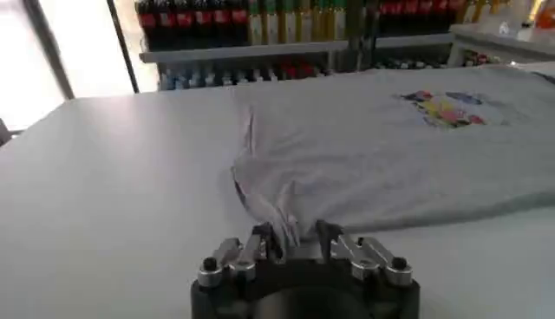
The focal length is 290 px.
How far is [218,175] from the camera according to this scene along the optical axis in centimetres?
30.2

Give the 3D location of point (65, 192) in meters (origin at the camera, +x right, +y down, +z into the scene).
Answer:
(-0.213, 0.030, 0.284)

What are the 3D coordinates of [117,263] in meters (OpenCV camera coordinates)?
(-0.121, 0.075, 0.213)

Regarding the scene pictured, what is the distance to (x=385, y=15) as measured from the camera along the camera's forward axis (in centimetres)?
125.6

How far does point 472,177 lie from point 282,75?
1139 mm

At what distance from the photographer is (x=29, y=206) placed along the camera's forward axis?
26.8cm

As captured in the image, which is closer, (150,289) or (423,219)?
(150,289)

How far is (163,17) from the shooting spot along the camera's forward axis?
1.12m

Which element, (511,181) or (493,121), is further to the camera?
(493,121)

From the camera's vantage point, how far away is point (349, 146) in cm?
34.3

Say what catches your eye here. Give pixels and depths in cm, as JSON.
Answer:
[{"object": "cloth", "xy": [390, 156], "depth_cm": 32.2}]

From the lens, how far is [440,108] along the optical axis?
424 millimetres

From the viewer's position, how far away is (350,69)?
1303 millimetres

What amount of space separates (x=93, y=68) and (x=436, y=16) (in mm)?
1918

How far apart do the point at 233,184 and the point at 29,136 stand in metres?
0.32

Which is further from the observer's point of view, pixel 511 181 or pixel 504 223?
pixel 511 181

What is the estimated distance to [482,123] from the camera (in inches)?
15.09

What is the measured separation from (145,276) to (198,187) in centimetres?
10.2
